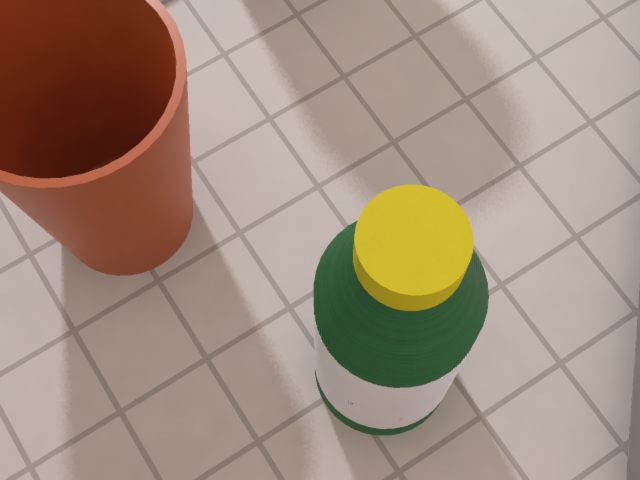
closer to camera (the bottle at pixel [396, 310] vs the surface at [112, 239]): The bottle at pixel [396, 310]
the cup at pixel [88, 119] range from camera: 0.370 m
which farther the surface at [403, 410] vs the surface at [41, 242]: The surface at [41, 242]
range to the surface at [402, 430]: 0.355 m
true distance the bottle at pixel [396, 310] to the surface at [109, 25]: 0.147 m
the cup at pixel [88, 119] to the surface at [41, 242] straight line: 0.056 m
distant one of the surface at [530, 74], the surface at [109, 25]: The surface at [530, 74]
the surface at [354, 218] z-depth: 0.392 m
